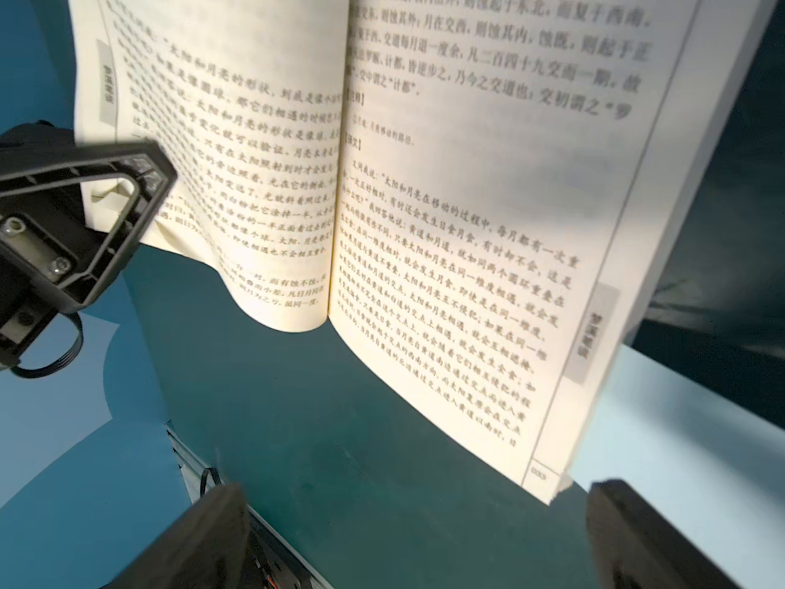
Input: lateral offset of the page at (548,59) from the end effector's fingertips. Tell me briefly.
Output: Probably 3.0 centimetres to the right.
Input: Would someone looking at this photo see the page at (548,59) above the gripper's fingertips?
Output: Yes.
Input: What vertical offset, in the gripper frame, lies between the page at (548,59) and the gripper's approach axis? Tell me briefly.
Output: Approximately 8.9 centimetres up.
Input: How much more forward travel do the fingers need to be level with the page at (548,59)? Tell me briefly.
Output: 5.4 centimetres in the pointing direction.
